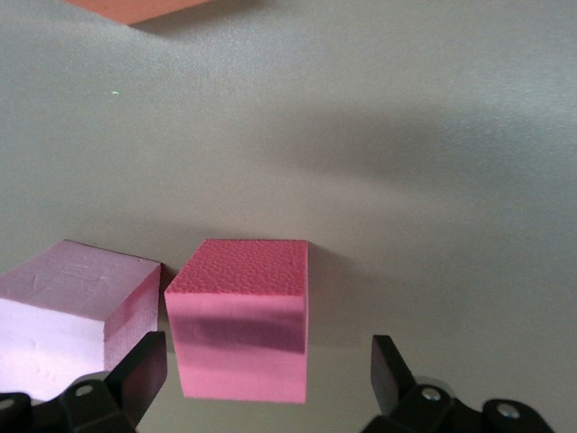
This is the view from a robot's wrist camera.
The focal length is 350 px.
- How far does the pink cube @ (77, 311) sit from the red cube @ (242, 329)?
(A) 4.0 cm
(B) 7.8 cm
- B
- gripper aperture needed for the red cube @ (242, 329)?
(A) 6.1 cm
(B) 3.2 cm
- A
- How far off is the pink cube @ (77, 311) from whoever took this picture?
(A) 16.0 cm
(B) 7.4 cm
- A
